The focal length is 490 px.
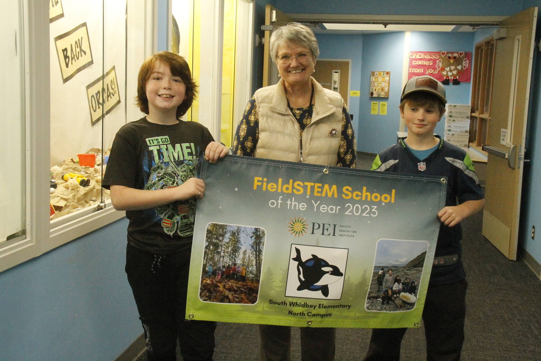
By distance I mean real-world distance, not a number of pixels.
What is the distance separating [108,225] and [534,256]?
11.5 ft

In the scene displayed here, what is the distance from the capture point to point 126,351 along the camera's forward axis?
7.89 feet

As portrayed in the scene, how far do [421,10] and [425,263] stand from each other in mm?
4216

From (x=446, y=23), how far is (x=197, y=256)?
14.7 ft

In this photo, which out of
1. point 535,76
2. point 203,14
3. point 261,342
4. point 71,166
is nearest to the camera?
point 261,342

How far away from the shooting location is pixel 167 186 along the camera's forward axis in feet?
5.00

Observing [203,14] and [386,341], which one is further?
[203,14]

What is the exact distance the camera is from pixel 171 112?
1588 mm

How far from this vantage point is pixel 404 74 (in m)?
10.1

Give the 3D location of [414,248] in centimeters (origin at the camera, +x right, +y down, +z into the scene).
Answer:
(44, 21, 149)

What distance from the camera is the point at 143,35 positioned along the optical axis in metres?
2.46

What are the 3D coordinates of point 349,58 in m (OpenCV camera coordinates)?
(1.75, -2.71, 10.88)

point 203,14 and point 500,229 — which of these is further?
point 500,229

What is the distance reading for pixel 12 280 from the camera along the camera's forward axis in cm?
155

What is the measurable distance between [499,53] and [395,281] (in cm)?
420

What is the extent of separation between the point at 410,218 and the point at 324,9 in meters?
4.09

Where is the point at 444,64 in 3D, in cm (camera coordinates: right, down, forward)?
(346, -230, 971)

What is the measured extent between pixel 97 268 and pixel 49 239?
40 centimetres

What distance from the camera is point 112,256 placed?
7.30ft

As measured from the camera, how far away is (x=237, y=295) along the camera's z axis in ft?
4.86

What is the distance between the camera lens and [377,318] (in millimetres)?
1527

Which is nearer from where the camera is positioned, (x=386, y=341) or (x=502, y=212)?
(x=386, y=341)

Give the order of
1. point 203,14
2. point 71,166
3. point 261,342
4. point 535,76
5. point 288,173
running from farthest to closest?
point 535,76 > point 203,14 > point 71,166 > point 261,342 > point 288,173
